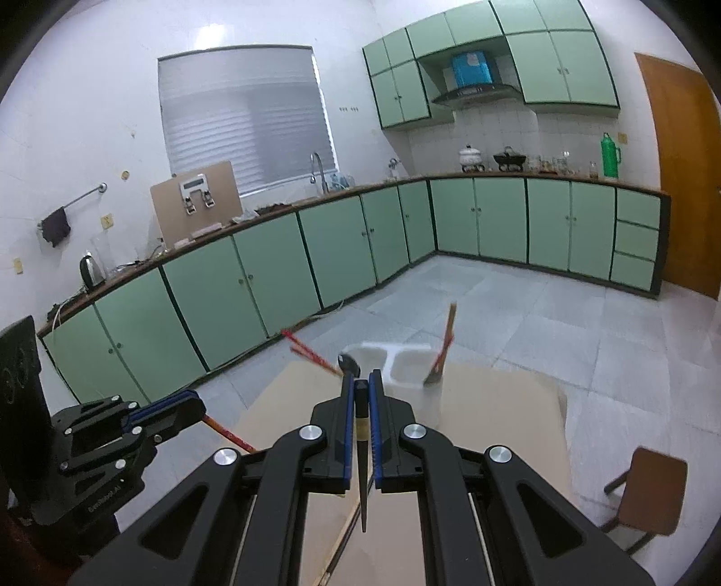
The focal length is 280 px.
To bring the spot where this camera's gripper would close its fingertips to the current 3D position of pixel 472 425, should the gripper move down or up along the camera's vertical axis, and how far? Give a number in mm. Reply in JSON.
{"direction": "down", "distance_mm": 143}

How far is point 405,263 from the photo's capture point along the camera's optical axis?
2.28 m

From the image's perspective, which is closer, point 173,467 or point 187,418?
point 187,418

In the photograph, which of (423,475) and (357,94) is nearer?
(423,475)

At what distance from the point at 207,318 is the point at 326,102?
207.5cm

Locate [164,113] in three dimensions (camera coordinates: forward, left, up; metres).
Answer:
(1.173, 1.353, 1.330)

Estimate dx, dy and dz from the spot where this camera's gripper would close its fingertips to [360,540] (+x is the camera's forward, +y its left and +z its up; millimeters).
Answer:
(116, 2, -244)

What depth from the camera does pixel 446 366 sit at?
1.631 ft

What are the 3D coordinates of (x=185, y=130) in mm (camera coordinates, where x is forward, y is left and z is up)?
(1336, 1219, 1224)

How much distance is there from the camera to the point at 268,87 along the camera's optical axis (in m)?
1.60

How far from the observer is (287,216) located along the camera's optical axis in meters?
1.52

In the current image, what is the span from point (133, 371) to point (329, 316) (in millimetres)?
1312

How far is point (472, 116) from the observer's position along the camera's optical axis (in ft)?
6.68

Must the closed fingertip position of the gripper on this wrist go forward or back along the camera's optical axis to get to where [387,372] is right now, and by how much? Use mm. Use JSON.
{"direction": "forward", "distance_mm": 219}

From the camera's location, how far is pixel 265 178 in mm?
1860

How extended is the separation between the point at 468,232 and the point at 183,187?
86.43 inches

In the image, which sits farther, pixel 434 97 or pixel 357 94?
pixel 357 94

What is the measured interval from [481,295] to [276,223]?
137.3 cm

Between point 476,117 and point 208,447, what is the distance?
10.480 ft

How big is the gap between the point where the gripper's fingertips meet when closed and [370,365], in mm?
273

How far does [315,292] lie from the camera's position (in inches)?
70.19

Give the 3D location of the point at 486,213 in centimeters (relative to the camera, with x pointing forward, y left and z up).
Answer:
(200.8, -102.5, 76.7)

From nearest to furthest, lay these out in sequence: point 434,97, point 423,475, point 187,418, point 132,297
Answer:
point 423,475 < point 187,418 < point 132,297 < point 434,97

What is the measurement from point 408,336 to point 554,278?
4.223ft

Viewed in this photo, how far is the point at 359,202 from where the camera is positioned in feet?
5.94

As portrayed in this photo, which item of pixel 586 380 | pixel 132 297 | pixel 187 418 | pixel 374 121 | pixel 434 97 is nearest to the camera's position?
pixel 187 418

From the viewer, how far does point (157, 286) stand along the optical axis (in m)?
1.12
